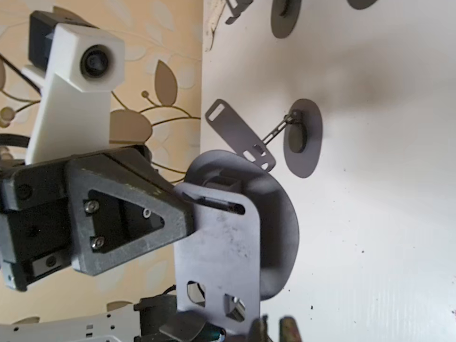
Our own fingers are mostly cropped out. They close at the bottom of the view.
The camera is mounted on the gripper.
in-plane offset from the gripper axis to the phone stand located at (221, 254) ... Left 3 centimeters / down 4 centimeters
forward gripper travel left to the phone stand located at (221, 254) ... 8 centimeters
